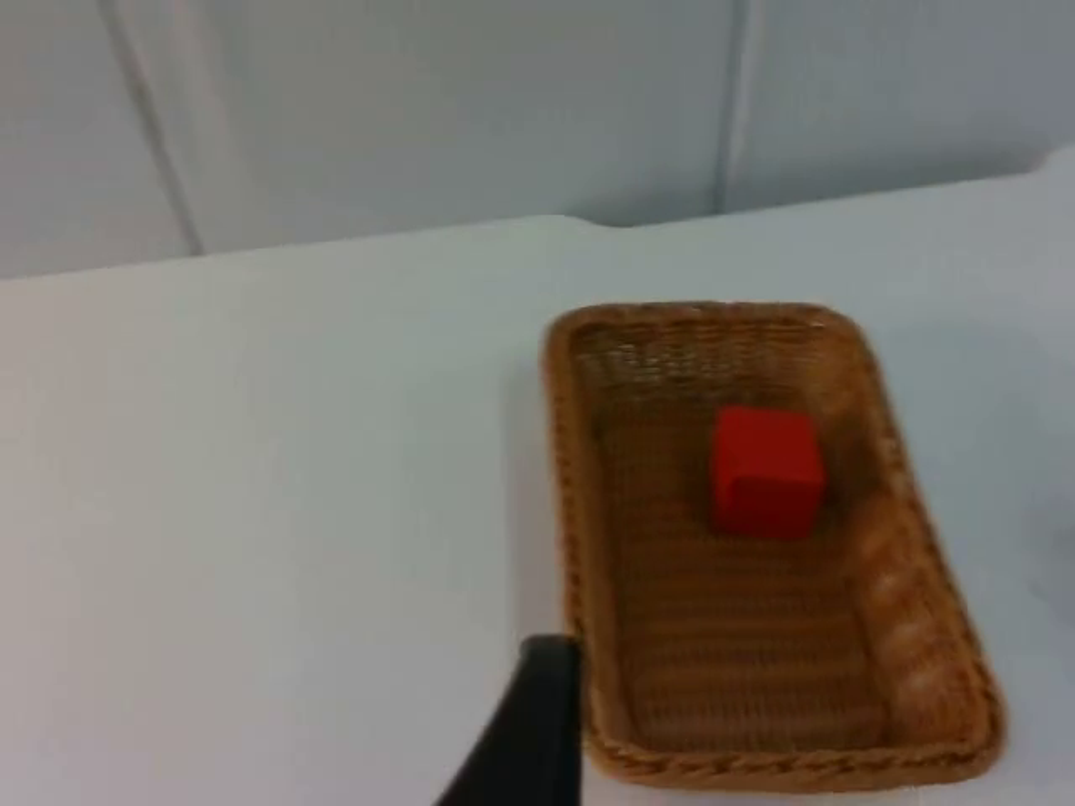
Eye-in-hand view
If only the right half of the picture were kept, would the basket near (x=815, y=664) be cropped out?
no

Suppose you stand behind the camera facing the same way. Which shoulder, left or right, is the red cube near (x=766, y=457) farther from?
left

